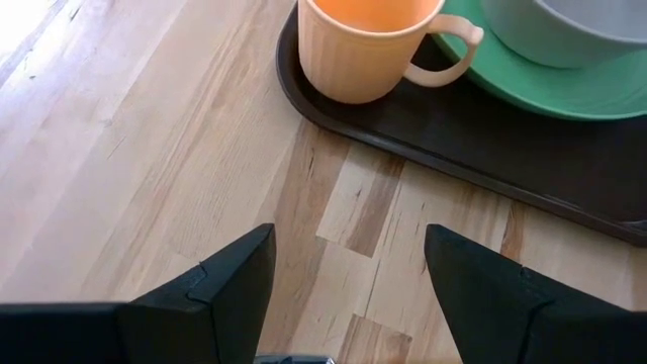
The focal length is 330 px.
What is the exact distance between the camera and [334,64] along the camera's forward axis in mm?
209

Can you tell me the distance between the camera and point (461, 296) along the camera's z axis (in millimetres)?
85

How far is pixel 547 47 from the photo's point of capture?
24.4 centimetres

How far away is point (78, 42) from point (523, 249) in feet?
1.268

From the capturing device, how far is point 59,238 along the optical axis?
0.224 m

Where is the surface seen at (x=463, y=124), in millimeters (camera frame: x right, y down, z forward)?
(111, -48, 264)

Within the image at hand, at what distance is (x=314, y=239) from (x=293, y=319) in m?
0.056

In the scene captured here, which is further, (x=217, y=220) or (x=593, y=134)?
(x=593, y=134)

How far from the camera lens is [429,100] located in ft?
0.879

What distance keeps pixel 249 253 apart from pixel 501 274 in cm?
5.8

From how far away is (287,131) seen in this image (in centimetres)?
25.6

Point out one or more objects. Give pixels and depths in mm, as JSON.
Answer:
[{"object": "mug", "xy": [369, 46], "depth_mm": 185}]

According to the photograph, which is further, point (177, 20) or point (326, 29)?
point (177, 20)

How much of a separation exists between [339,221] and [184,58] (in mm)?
183

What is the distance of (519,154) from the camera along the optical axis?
26.1 cm

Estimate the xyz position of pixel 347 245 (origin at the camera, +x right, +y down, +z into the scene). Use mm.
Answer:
(15, 44, 237)

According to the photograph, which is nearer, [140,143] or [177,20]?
[140,143]

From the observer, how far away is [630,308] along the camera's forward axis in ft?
0.775
